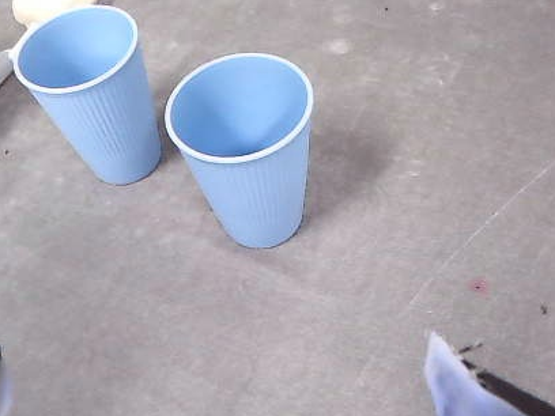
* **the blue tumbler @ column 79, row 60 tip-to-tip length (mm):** 117
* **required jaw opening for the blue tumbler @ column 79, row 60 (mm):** 69
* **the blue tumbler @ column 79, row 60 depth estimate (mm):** 430
